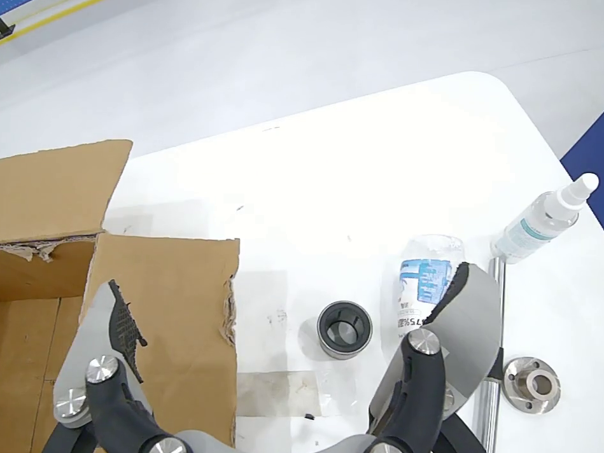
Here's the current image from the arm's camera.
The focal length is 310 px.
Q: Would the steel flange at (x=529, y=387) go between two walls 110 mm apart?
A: Yep
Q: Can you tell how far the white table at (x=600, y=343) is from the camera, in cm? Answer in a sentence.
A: Looking through the camera, the white table at (x=600, y=343) is about 31.3 cm away.
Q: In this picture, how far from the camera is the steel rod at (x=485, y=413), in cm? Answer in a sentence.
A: The depth of the steel rod at (x=485, y=413) is 30.0 cm.
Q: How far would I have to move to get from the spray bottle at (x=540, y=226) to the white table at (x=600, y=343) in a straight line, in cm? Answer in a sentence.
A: The distance of the spray bottle at (x=540, y=226) from the white table at (x=600, y=343) is about 16.2 cm.
